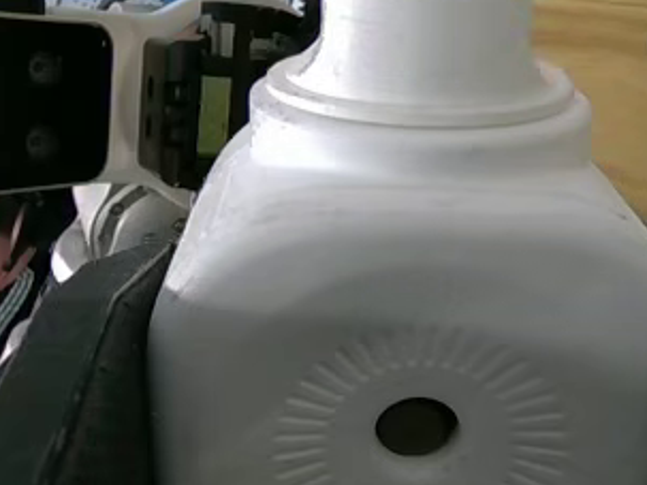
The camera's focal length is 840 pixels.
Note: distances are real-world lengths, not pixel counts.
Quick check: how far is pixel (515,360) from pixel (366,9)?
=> 36 mm
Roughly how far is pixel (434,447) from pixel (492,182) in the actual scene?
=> 28 mm
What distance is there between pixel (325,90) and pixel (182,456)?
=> 39 mm
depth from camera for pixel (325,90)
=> 83 mm
